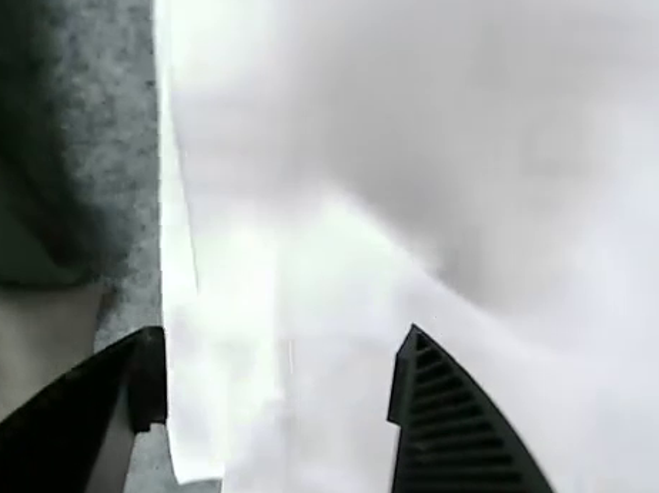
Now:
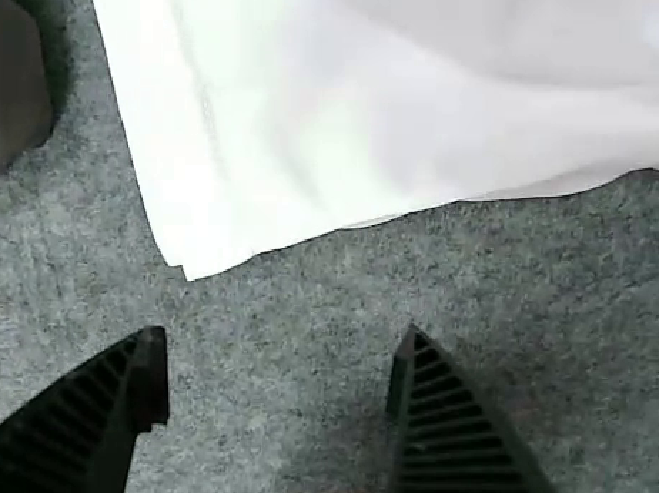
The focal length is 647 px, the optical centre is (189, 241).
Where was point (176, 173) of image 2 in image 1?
[235, 404]
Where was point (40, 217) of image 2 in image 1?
hidden
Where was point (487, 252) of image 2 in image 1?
hidden
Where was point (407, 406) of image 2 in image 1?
on the gripper
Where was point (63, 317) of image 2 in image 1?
hidden
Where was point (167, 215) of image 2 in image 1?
[211, 435]
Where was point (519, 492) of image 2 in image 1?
on the gripper
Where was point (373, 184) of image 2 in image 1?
hidden
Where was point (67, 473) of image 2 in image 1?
on the gripper
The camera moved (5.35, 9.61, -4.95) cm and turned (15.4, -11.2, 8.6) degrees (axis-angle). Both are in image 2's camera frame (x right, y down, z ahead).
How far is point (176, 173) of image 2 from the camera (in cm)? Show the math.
In image 1: (235, 404)
Lens distortion: small
Corrected for the turn = (235, 404) rotated by (-15.4, 11.2, -8.6) degrees = (422, 598)
Disparity in y = 598 - 173 = 425 px
Pixels from centre = 598 - 241 = 357 px
Depth = (focal length × move down - pixels from centre × move ahead) / disparity = (647 × 9.61 - 357 × (-4.95)) / 425 = (6217.67 - (-1767.15)) / 425 = 7984.82 / 425 = 18.8 cm
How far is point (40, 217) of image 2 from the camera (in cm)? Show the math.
In image 1: hidden, so can't triangulate
Estimated depth ≈ 19.9 cm
